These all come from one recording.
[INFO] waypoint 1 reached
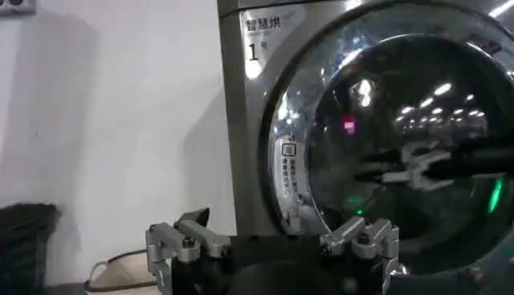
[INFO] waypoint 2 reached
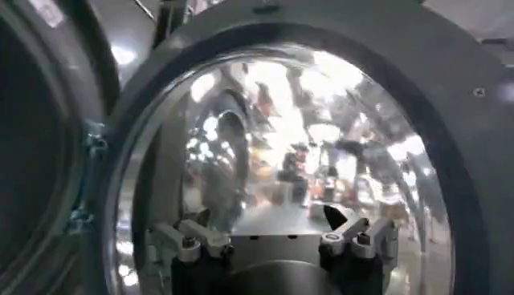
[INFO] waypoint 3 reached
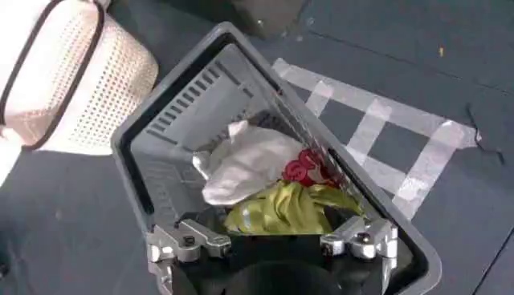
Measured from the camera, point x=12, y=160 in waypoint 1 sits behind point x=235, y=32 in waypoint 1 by 0.777 m.
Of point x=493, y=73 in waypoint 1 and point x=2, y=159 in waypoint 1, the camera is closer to point x=493, y=73 in waypoint 1.
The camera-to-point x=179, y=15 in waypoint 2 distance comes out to 0.579 m.
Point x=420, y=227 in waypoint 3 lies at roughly 0.425 m from the camera.
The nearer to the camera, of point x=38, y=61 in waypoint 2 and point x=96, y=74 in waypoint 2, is point x=38, y=61 in waypoint 2.
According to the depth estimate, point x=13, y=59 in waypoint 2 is 0.328 m from the camera.
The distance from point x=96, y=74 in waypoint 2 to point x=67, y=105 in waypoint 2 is 0.065 m.
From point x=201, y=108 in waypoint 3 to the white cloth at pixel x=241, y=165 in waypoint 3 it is 0.130 m.
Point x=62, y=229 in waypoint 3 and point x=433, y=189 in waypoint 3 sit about 0.962 m from each other.
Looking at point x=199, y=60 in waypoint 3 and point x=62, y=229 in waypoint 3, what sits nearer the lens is point x=199, y=60 in waypoint 3.
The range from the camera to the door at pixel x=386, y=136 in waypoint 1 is 0.530 m.
